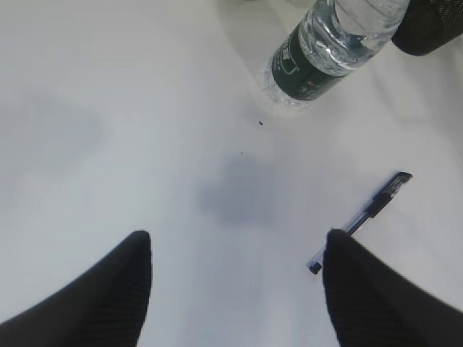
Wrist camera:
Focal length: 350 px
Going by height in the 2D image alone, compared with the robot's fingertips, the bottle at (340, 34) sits higher.
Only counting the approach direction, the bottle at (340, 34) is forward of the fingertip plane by 15.9cm.
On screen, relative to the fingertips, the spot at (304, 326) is lower.
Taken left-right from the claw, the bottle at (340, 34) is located 7.1cm right.
